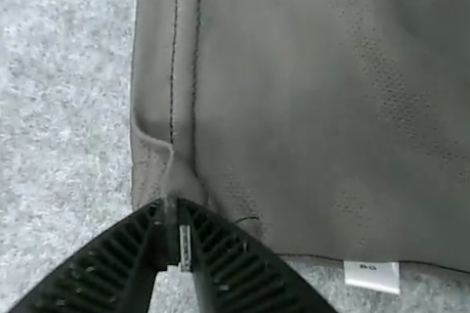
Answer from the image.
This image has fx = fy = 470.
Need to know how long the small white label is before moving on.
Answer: Roughly 0.017 metres.
